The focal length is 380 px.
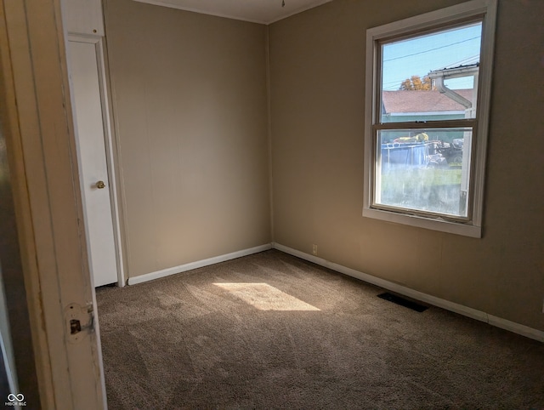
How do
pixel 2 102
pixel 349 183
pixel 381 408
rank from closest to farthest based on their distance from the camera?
pixel 2 102, pixel 381 408, pixel 349 183

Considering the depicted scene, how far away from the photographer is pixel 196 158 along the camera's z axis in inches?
161

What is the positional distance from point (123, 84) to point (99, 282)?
6.20 feet

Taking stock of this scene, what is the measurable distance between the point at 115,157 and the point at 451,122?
2928 millimetres

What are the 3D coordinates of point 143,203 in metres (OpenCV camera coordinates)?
(-1.28, -0.01, 3.80)

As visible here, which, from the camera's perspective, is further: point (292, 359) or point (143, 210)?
point (143, 210)

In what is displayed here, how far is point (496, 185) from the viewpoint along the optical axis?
2.72 metres

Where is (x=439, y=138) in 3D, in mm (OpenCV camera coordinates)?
(1332, -530, 3037)

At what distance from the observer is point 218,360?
251 cm

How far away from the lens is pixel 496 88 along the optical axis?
8.64ft

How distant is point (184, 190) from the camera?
160 inches

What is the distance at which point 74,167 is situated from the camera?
0.70 meters

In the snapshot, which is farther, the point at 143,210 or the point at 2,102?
the point at 143,210

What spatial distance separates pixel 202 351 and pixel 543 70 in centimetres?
288

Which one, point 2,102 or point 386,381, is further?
point 386,381

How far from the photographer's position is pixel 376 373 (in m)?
2.33

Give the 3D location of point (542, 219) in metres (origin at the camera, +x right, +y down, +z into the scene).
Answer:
(1.79, 0.09, 2.53)

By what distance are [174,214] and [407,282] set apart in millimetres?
2390

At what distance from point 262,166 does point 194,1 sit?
189 cm

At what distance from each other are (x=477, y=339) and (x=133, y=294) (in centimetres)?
287

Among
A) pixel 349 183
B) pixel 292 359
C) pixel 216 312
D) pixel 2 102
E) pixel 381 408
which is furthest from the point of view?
pixel 349 183

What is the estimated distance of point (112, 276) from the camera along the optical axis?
3727 millimetres

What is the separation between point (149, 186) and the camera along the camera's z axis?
3816mm
